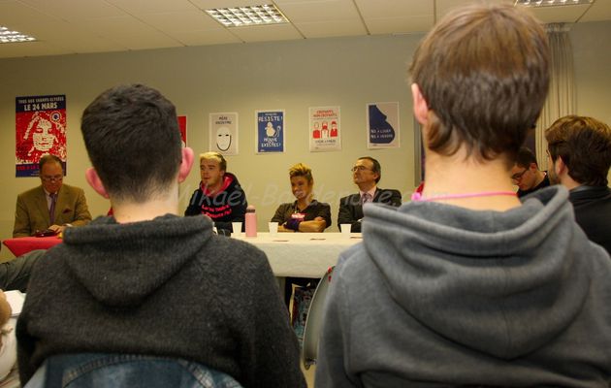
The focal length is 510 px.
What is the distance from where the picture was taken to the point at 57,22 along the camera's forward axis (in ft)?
17.4

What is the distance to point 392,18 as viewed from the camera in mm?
5238

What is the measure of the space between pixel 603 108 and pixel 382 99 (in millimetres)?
2329

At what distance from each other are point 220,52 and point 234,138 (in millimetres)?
1056

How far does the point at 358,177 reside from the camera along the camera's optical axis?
4793 millimetres

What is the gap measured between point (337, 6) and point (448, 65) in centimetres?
447

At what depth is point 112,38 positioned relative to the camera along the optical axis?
19.2 feet

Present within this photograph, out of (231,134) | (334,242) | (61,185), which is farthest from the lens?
(231,134)

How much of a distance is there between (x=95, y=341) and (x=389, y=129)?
5244mm

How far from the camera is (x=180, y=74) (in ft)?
20.8

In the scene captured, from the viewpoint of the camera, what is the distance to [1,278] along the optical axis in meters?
2.14

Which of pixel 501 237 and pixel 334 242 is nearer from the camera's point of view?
pixel 501 237

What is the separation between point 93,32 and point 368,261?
5787 mm

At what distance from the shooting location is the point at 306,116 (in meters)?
6.06

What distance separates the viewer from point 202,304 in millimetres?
857

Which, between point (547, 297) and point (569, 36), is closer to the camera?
point (547, 297)

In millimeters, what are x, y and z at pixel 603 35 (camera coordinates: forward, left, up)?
(5395, -3162, 1681)

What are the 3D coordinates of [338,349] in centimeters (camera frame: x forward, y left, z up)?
(79, -5, -24)

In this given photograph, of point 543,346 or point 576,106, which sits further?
point 576,106

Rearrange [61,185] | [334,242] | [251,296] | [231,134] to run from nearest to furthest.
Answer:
[251,296] → [334,242] → [61,185] → [231,134]

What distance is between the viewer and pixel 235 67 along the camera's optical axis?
20.3ft

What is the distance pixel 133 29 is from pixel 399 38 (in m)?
2.96

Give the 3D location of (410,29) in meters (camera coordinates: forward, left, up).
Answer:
(5.62, -1.16, 1.82)
